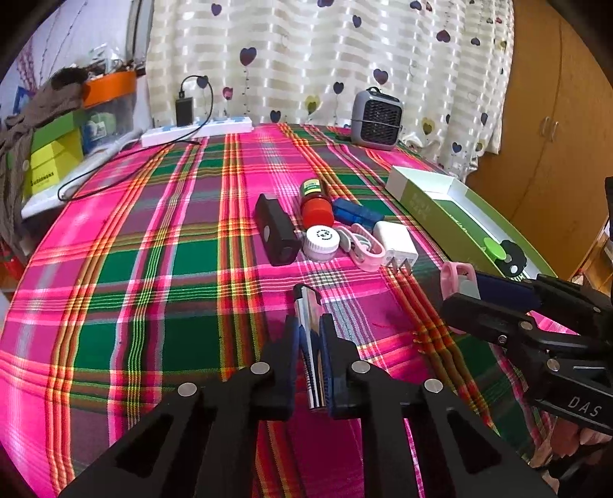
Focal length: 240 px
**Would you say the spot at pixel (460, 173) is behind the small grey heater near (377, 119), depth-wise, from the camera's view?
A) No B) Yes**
B)

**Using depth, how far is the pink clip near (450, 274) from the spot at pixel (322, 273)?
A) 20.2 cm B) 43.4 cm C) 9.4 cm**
C)

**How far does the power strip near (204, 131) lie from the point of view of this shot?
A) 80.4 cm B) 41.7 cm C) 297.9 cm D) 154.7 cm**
B)

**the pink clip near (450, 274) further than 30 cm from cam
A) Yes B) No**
B)

